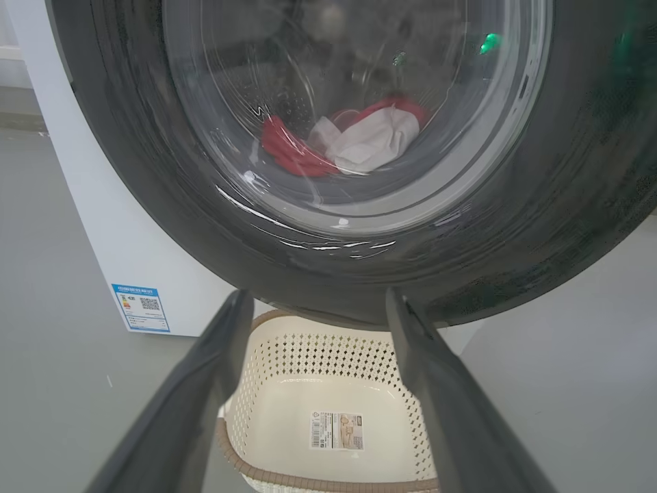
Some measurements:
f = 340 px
The washing machine located at (111, 226) is less than 1000 mm from camera, true? Answer: yes
Does pixel (42, 247) fall at a range of less than 1100 mm from the camera? Answer: yes
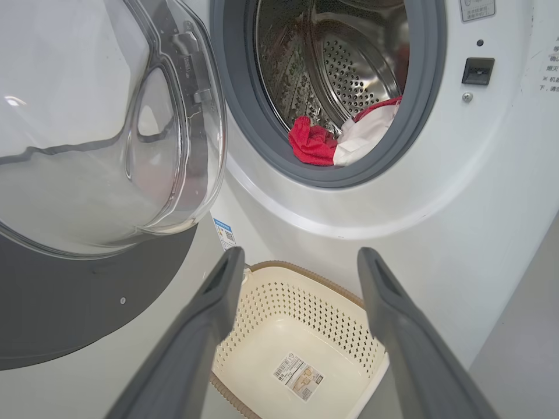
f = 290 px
The clothes located at (326, 143) is less than 390 mm from camera, true? Answer: no
Does pixel (217, 44) fall at a range of less than 200 mm from the camera? Answer: no
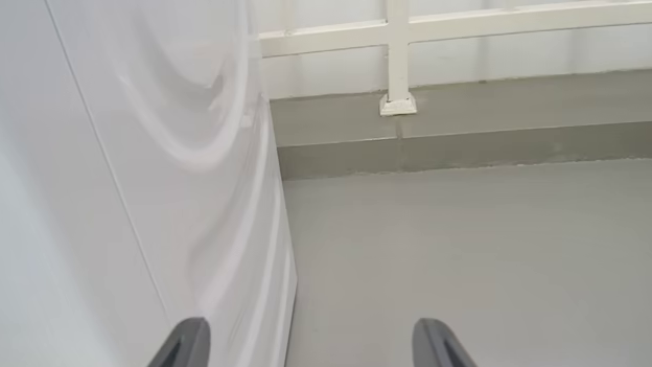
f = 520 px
Pixel (141, 350) is less than 110 mm from camera, true? Answer: no
Does pixel (195, 25) fall at a range of less than 620 mm from the camera? Answer: yes
